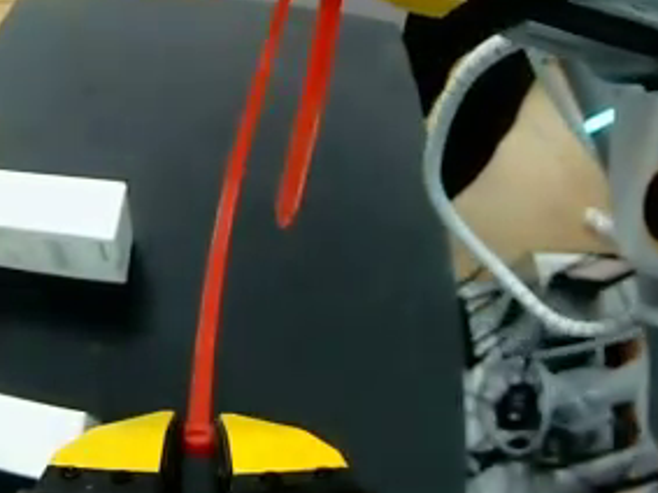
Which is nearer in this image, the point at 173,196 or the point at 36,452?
the point at 36,452

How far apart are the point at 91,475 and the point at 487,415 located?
4.403ft

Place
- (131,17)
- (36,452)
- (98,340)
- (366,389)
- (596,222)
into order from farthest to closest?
(596,222) → (131,17) → (366,389) → (98,340) → (36,452)

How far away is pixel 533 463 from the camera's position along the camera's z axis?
1.083 m

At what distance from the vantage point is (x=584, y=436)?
109.1cm

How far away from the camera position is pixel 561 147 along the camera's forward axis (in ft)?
6.788

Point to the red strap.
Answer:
(231, 191)

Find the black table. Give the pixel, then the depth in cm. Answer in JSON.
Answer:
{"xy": [129, 96], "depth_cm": 61.2}

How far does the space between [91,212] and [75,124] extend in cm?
23.7

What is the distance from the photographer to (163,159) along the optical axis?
583mm

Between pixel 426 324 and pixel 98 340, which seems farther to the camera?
pixel 426 324

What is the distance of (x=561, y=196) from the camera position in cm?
191.2

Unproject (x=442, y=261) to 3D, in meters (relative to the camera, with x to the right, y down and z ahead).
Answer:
(0.149, 0.021, 0.633)

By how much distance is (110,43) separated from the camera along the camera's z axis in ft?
2.136

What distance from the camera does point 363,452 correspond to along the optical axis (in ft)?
1.626

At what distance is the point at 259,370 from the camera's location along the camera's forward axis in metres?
0.503

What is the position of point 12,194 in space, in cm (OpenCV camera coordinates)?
(-29.4, -4.6, 39.2)

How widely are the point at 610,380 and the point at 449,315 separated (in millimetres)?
890
